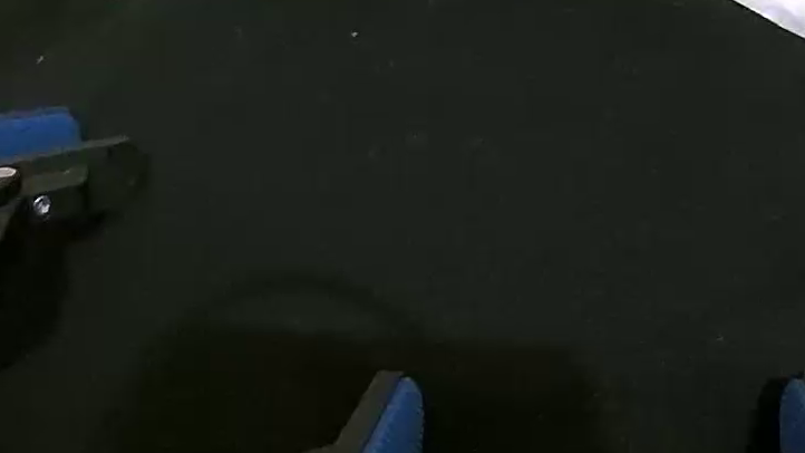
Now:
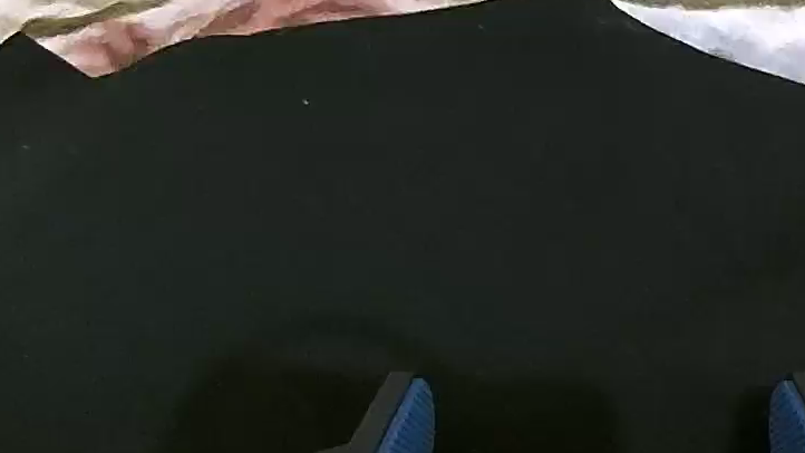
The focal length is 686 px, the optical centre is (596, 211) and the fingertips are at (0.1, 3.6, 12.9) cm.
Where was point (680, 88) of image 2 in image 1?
[755, 65]
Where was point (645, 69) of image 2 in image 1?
[719, 41]
